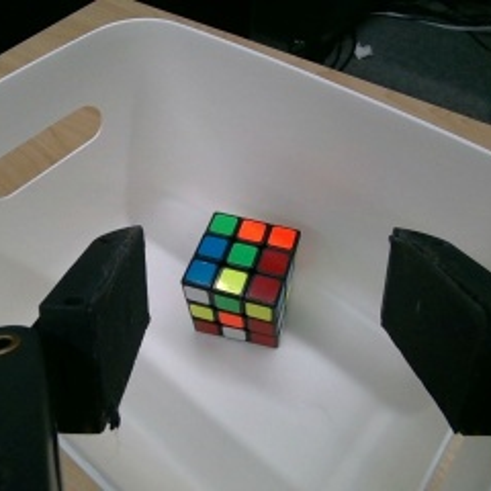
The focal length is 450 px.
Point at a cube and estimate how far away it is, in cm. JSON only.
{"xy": [236, 281], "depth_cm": 24.7}
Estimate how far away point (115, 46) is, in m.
0.257
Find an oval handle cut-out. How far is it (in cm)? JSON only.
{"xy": [13, 170], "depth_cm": 39.9}
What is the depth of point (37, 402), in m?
0.055
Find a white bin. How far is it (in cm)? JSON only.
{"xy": [238, 138], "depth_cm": 27.6}
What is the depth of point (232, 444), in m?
0.253
